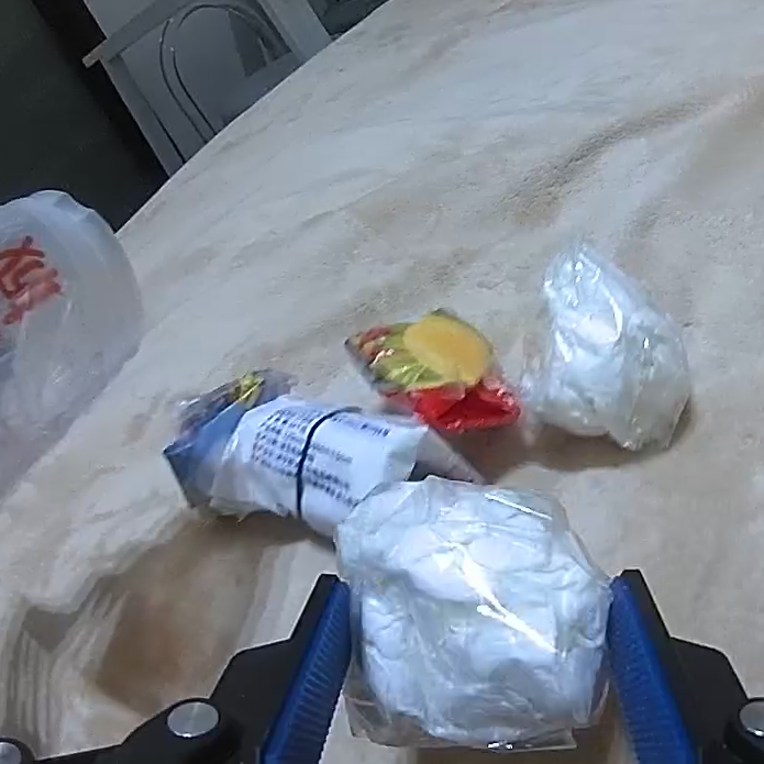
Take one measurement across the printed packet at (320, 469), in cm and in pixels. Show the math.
Real span ≈ 3.7 cm
Edge pixels: (306, 527), (335, 408)
Span in the image = sqrt((335 - 306)^2 + (527 - 408)^2) = 122 px
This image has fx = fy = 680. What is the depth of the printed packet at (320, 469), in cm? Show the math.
Depth = focal length * real span / span in the image = 680 * 3.7 / 122 = 20.6 cm
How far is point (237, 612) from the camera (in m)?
0.207
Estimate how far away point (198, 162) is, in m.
0.657
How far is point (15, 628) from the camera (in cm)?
23.6
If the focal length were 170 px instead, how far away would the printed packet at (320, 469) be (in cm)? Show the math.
Depth = focal length * real span / span in the image = 170 * 3.7 / 122 = 5.2 cm
